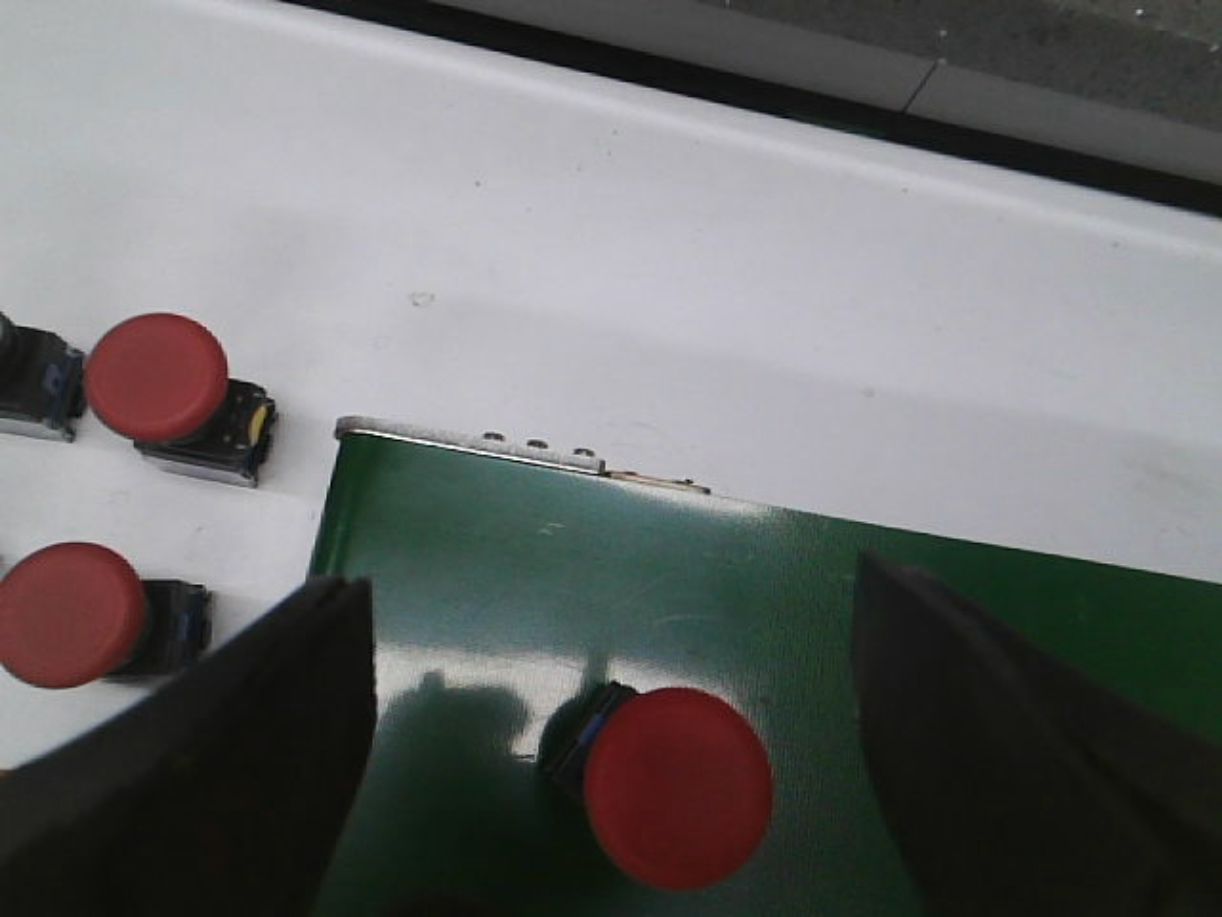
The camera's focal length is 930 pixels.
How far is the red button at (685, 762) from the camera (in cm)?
17.0
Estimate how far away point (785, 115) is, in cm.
40.8
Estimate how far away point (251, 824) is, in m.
0.083
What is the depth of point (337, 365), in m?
0.347
